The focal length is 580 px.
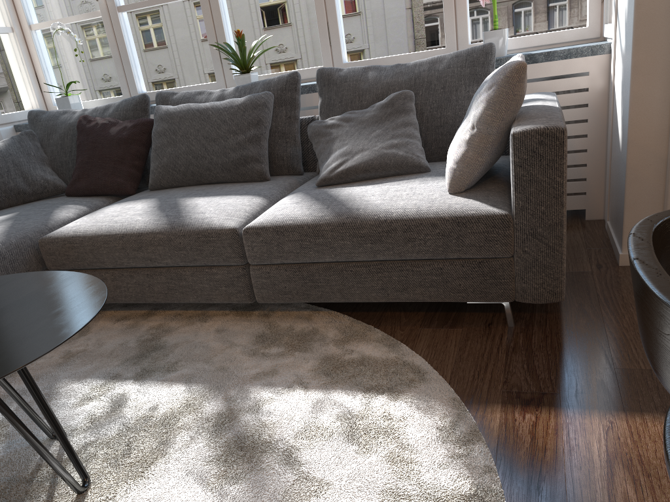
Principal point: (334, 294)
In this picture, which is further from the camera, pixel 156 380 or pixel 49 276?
pixel 156 380

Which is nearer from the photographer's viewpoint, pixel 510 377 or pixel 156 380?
pixel 510 377

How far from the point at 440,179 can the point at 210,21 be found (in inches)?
78.2

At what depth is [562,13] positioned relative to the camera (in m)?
48.1

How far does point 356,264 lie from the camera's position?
203 cm

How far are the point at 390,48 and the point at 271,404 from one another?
57284 mm

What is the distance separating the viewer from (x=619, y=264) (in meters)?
2.30

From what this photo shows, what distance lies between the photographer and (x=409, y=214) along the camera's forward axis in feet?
6.30

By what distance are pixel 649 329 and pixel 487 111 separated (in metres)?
1.42

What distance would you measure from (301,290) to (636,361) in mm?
1109

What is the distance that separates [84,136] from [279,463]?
233cm

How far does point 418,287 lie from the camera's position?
6.48 feet

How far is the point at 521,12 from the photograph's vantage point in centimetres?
4946

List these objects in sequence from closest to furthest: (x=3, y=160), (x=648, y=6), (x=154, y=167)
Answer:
1. (x=648, y=6)
2. (x=154, y=167)
3. (x=3, y=160)

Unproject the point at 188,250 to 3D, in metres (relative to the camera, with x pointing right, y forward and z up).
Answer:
(-0.55, 2.20, 0.17)

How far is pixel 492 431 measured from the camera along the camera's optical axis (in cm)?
146

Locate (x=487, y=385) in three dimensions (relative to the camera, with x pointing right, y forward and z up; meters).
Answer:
(0.44, 1.65, -0.26)

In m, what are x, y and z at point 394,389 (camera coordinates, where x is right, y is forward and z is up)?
(0.17, 1.69, -0.28)

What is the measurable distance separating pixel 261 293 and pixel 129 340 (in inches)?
22.5

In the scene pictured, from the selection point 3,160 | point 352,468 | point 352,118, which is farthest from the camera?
point 3,160

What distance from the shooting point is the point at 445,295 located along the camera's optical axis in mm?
1960

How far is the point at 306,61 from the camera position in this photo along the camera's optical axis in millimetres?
56585
